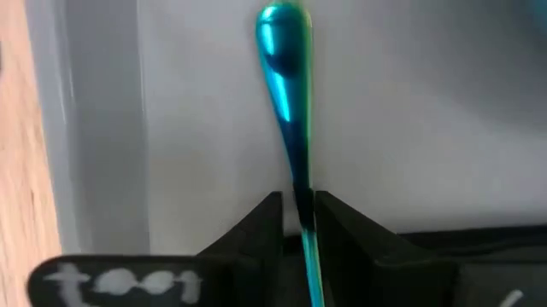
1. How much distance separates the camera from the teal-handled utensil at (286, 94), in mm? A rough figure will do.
101 mm
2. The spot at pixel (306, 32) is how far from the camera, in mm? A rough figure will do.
96 mm
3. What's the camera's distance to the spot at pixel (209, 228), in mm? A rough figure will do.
120 mm
